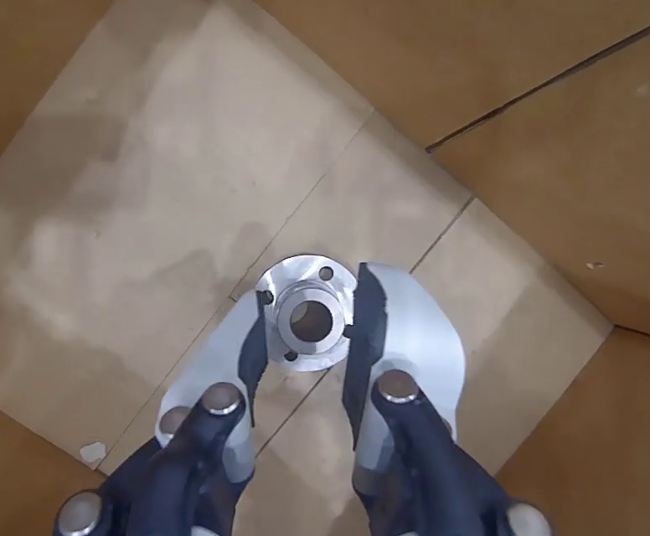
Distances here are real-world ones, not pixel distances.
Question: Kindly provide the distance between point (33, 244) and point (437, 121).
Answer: 180 millimetres.

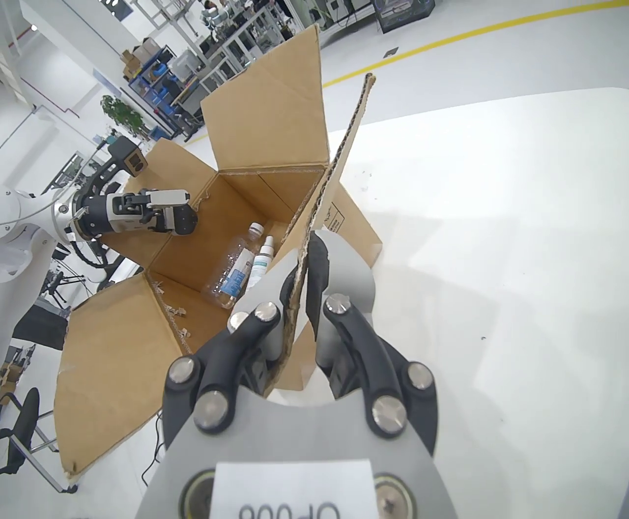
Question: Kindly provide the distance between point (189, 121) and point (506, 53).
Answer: 5600 millimetres.

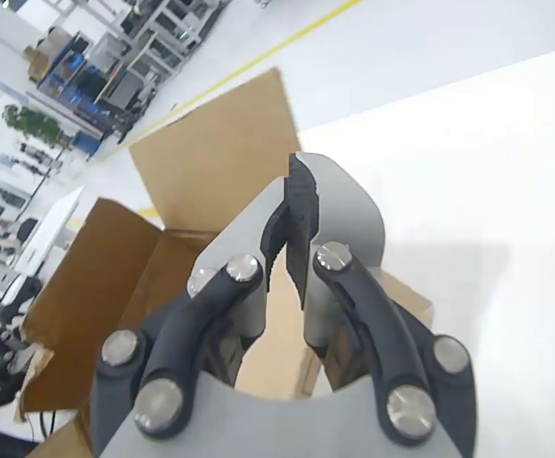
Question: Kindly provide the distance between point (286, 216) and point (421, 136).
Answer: 360 millimetres.

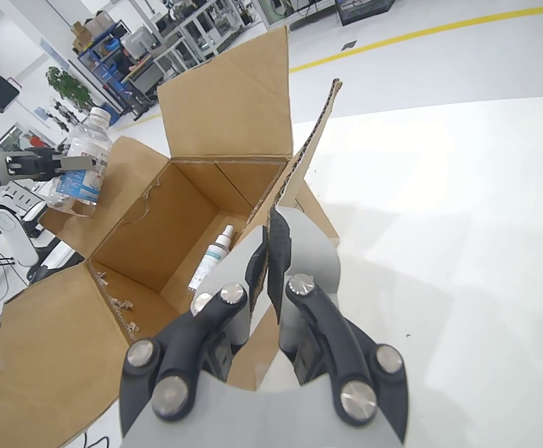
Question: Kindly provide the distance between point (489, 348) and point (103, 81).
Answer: 6749 millimetres.

